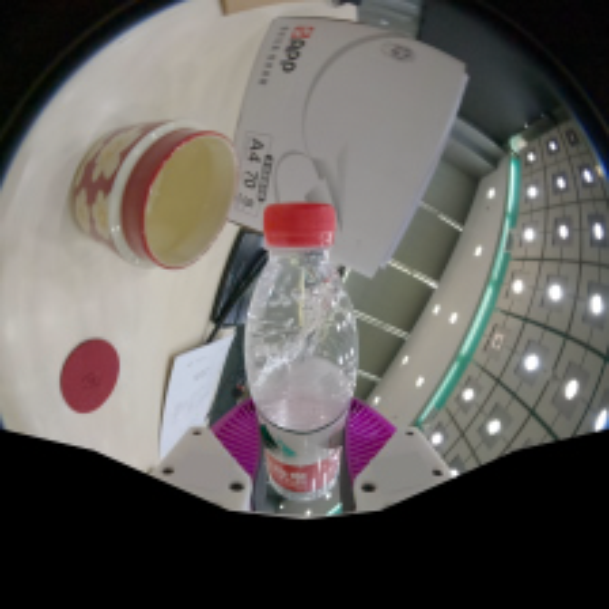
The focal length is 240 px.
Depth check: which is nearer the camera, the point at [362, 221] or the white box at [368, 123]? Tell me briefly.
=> That would be the white box at [368, 123].
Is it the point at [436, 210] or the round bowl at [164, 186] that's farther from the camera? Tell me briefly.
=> The point at [436, 210], I'd say.
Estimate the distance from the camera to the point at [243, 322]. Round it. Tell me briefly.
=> Roughly 47 cm.
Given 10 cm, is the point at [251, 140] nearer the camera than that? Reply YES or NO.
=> NO
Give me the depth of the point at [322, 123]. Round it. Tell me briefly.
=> The camera is 18 cm from the point at [322, 123].
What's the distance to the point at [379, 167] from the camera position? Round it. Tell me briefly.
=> That's 19 cm.
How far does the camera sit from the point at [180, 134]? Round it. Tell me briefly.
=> Around 8 cm.
